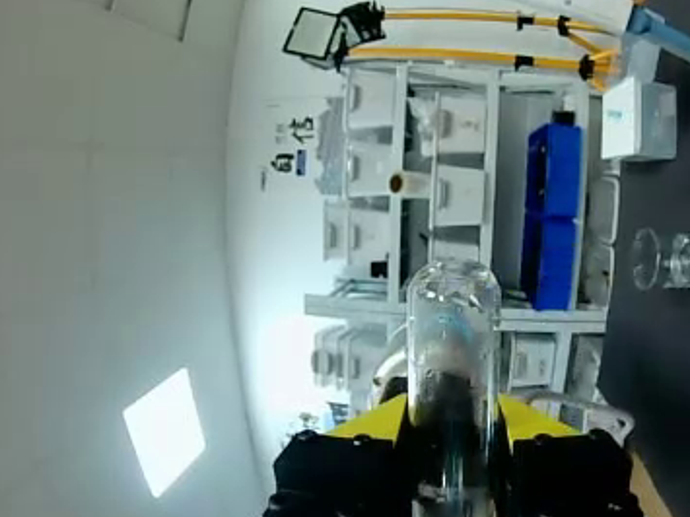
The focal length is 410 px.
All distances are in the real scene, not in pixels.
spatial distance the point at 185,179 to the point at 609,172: 2.3 m
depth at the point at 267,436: 3.0 m
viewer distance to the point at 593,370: 1.7 m
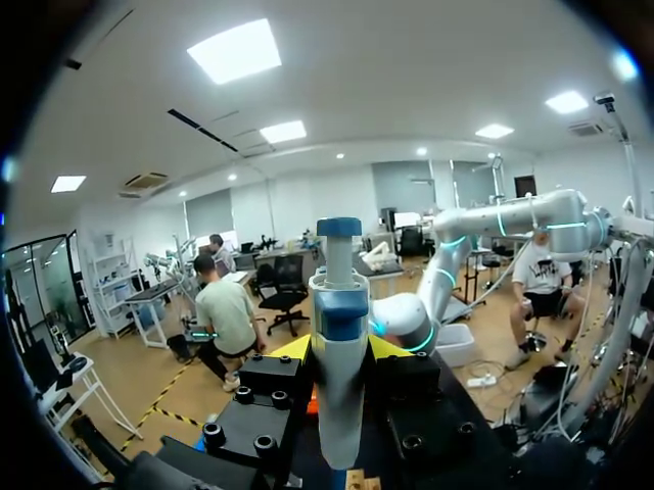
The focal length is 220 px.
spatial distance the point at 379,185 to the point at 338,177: 1.1 m
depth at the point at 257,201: 5.1 m
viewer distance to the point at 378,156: 4.6 m
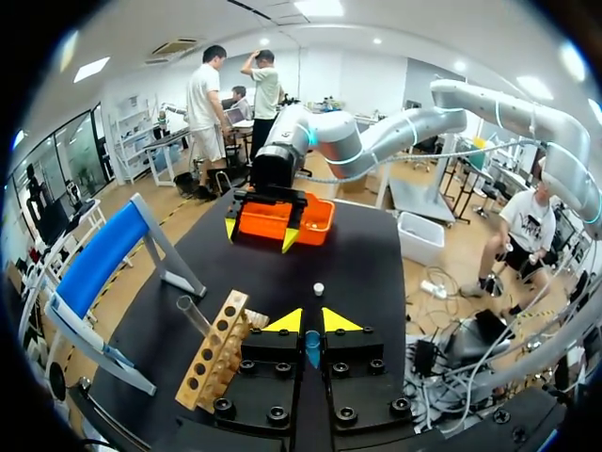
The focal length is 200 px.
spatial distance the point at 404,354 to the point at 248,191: 0.5 m
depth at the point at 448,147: 1.7 m
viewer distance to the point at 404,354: 0.3 m
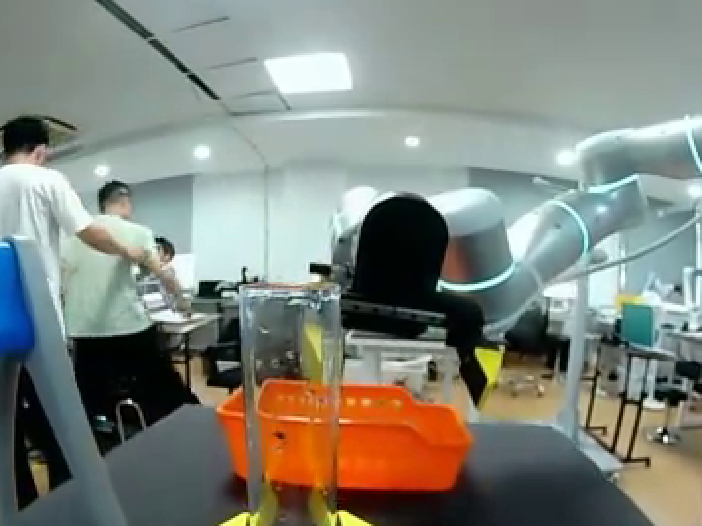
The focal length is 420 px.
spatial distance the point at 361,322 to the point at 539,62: 3.2 m
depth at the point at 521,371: 4.5 m
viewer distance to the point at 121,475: 0.4 m
